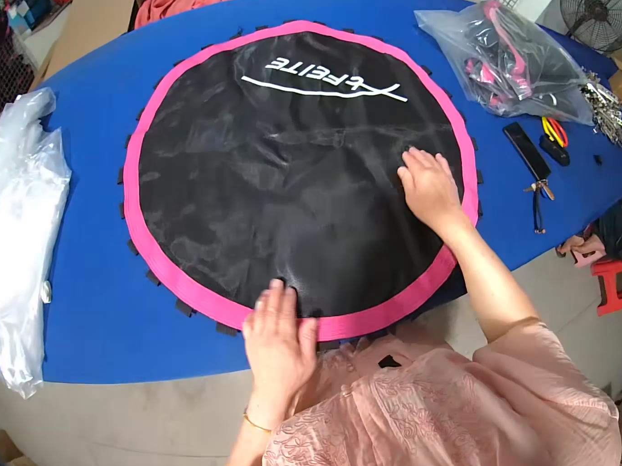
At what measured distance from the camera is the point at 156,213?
1.488 feet

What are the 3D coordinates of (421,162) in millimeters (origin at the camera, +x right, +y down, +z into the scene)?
(186, -121, 438)

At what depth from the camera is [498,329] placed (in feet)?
1.096

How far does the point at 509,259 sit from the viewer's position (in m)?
0.468

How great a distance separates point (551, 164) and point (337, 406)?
75.0cm

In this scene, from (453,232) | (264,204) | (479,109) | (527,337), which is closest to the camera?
(527,337)

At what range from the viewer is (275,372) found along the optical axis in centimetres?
34.4

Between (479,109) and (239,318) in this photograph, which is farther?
(479,109)

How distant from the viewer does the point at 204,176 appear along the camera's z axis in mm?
472

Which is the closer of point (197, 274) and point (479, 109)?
point (197, 274)

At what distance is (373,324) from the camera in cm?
41.0

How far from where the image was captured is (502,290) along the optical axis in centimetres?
32.7

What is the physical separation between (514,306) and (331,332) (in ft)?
0.912

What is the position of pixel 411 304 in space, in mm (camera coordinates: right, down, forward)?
(156, 115, 412)

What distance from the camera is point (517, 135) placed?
1.849 ft

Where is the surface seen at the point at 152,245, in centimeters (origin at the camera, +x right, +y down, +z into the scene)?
(-27.9, 2.5, 43.1)

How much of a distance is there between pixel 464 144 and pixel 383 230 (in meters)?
0.276

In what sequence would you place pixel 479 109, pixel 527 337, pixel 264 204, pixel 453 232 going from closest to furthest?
pixel 527 337, pixel 453 232, pixel 264 204, pixel 479 109

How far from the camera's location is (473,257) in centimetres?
36.0

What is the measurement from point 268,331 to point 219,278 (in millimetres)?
118

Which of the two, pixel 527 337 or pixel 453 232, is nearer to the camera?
pixel 527 337

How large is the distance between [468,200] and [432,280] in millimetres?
170

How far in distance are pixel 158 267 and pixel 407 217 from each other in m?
0.438
